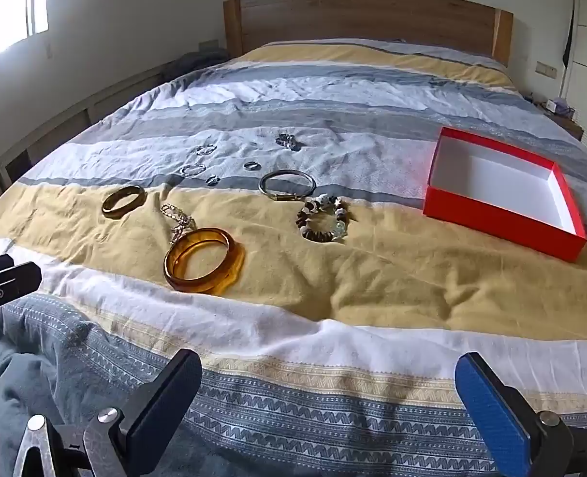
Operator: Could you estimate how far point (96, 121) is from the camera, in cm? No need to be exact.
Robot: Its depth is about 140 centimeters.
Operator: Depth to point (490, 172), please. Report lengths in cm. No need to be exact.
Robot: About 37 centimeters from the camera.
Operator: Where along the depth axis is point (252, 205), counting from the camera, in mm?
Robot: Roughly 347 millimeters.
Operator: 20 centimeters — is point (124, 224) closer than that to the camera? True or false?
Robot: false
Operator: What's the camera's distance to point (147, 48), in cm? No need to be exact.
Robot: That's 154 centimeters.
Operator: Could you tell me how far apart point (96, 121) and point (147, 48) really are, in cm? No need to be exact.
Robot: It's about 62 centimeters.
